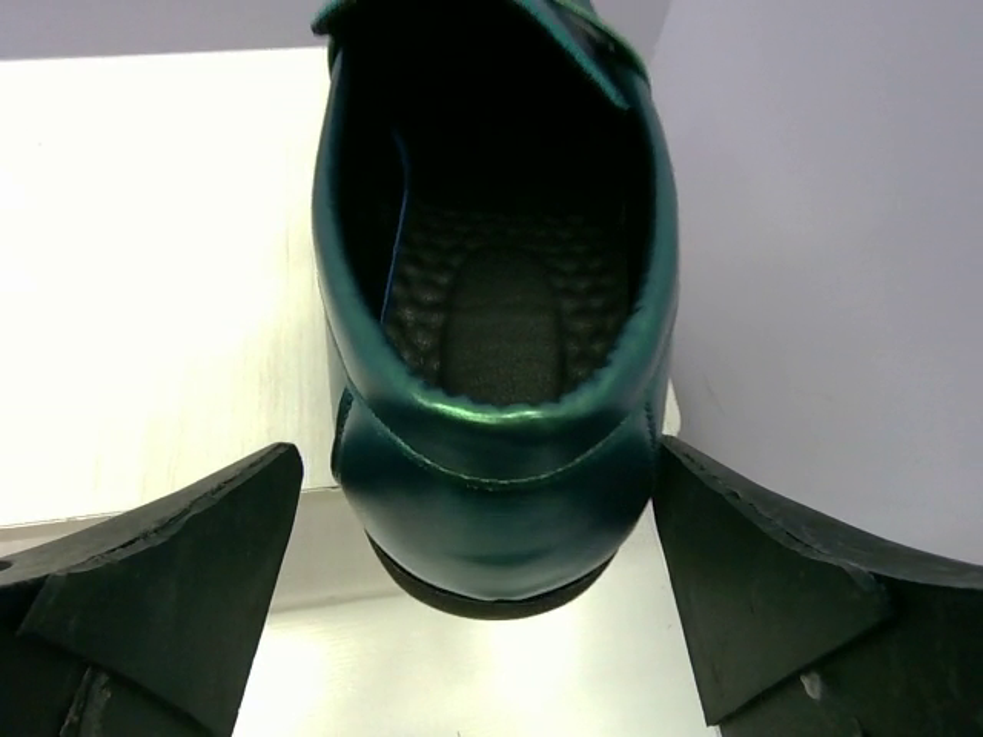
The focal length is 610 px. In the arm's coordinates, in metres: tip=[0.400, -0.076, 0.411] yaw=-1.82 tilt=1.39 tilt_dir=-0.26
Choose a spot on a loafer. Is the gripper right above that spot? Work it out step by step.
Loafer: at (519, 303)
Where the gripper would land: (464, 634)
Gap right in the image: about 0.011 m
Gap up in the image: about 0.040 m
Image right, in the arm's axes = (cos(yaw), sin(yaw)) = (cos(-1.82), sin(-1.82)) = (-0.247, -0.969)
Image up, in the arm's axes = (-sin(yaw), cos(yaw)) = (0.969, -0.247)
Move = gap right * image right + gap up * image up = 0.011 * (-0.247, -0.969) + 0.040 * (0.969, -0.247) = (0.036, -0.021) m
Target = tip + move = (0.400, -0.076) + (0.036, -0.021) = (0.436, -0.097) m
Distance to move = sqrt(0.036^2 + (-0.021)^2) = 0.042 m
Lined up (within 0.02 m)? 0.042 >= 0.02, so no
